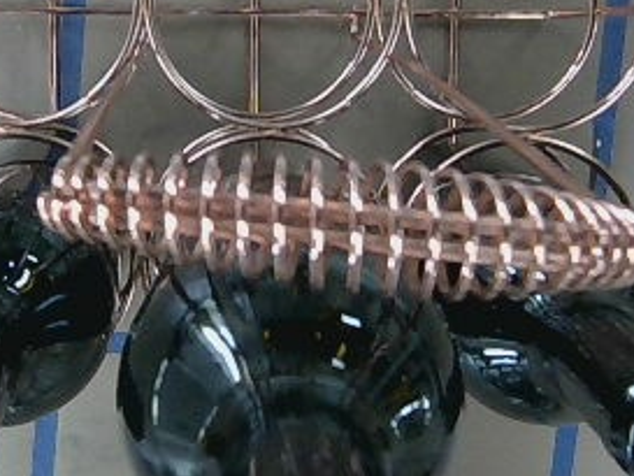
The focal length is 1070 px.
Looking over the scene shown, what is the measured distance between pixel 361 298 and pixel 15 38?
29.7 centimetres

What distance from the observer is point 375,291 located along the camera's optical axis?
21.0 cm

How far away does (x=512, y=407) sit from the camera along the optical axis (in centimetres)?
33.2

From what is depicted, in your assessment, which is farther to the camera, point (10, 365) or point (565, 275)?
point (10, 365)

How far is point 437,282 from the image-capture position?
16.5cm

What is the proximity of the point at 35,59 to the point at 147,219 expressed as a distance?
0.324m

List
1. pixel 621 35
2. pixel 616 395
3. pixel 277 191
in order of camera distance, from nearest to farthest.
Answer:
1. pixel 277 191
2. pixel 616 395
3. pixel 621 35

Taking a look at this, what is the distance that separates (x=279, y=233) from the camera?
151 mm

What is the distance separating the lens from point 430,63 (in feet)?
1.549

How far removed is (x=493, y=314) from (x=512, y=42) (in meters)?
0.188

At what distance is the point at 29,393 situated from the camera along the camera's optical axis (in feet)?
0.989

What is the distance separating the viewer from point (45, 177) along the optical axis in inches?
13.08

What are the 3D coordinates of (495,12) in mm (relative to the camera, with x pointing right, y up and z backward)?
(78, 98, -469)

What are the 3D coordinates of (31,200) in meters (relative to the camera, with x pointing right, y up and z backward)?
(-0.085, 0.011, -0.313)

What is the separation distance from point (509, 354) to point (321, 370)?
139mm

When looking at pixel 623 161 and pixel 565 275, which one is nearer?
pixel 565 275

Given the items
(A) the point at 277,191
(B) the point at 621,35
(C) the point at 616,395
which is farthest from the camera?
(B) the point at 621,35

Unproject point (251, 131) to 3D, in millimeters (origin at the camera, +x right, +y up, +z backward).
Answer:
(-28, 45, -453)

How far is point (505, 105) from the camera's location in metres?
0.478

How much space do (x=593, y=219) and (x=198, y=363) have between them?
0.080 meters

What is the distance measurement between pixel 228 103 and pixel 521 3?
135 mm

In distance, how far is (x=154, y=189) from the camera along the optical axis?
15.3 centimetres
